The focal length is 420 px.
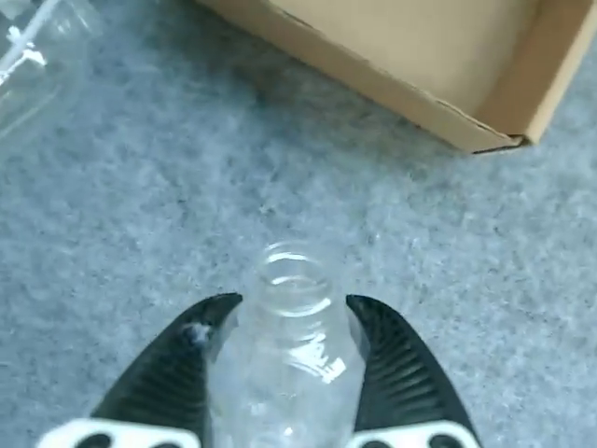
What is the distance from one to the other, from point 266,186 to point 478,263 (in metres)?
0.100

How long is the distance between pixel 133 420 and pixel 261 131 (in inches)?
4.92

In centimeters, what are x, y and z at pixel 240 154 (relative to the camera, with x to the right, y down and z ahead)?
(-2.9, -2.9, 17.6)

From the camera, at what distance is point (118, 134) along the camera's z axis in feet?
0.560

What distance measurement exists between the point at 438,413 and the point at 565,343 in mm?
150

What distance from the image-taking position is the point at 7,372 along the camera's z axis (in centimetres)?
17.2

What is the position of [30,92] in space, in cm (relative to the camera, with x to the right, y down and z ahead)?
(-11.0, -5.2, 16.7)

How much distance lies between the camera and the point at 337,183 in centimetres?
18.0

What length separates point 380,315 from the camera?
11.1cm

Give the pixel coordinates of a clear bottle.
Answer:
(297, 327)

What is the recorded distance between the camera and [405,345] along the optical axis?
99 mm

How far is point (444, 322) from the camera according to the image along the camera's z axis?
0.189 m

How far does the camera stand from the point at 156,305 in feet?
0.578

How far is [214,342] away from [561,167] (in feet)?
0.561

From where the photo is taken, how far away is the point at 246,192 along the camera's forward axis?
17.7cm

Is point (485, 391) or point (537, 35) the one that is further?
point (485, 391)
